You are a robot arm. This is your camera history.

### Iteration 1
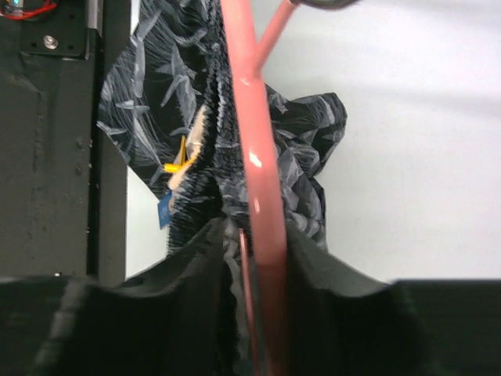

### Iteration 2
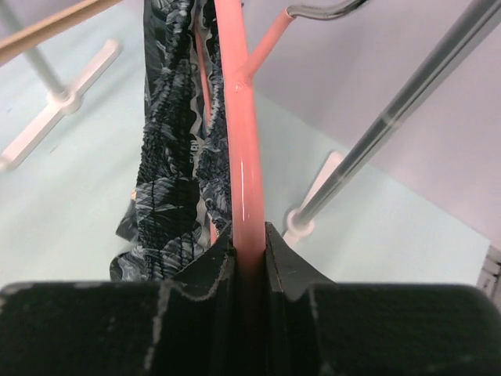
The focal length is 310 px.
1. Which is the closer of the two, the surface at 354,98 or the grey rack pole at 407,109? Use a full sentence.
Between the grey rack pole at 407,109 and the surface at 354,98, the nearer to the camera turns out to be the grey rack pole at 407,109.
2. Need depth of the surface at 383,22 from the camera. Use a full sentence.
The surface at 383,22 sits 433 millimeters from the camera.
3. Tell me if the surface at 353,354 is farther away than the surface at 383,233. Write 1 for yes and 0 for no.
0
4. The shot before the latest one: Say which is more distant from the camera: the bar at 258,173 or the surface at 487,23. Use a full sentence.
Between the bar at 258,173 and the surface at 487,23, the greater distance from the camera belongs to the surface at 487,23.
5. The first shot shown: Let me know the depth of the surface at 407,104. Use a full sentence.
The scene depth at the surface at 407,104 is 452 millimeters.
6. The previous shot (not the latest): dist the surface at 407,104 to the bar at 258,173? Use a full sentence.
distance from the surface at 407,104 to the bar at 258,173 is roughly 418 millimeters
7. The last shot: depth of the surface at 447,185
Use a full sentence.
The surface at 447,185 has a depth from the camera of 595 millimeters.
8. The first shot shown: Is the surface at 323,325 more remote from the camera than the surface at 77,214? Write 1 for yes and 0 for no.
0
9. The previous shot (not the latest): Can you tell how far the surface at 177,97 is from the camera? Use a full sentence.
The image puts the surface at 177,97 at a depth of 343 millimeters.
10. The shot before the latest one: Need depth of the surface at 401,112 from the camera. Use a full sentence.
The distance between the lens and the surface at 401,112 is 448 millimeters.
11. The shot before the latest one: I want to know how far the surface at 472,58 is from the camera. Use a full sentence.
The z-distance from the camera to the surface at 472,58 is 484 millimeters.
